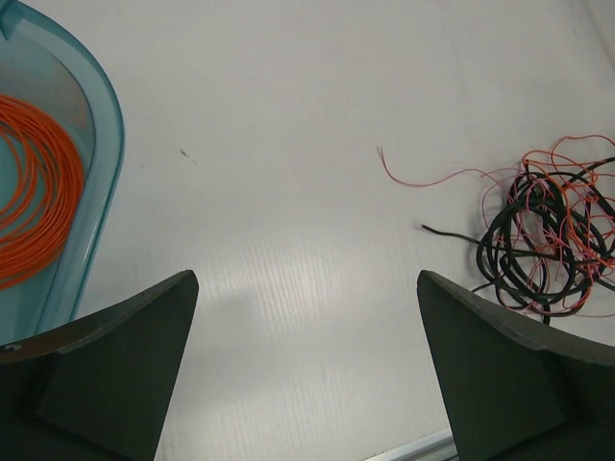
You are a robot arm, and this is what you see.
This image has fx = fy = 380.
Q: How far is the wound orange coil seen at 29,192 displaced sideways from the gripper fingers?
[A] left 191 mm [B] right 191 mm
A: A
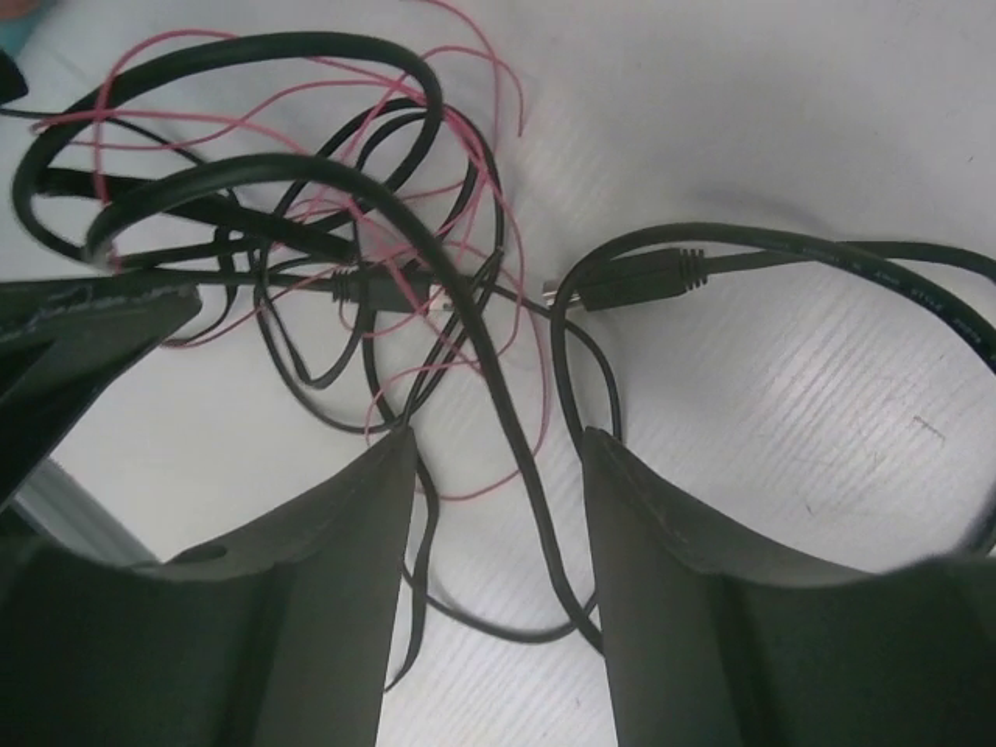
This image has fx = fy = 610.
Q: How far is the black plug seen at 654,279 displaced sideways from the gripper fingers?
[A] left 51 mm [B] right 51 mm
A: B
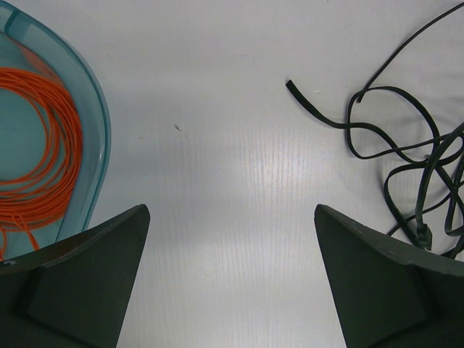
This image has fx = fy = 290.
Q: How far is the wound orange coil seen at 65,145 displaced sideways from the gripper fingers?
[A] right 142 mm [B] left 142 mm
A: B
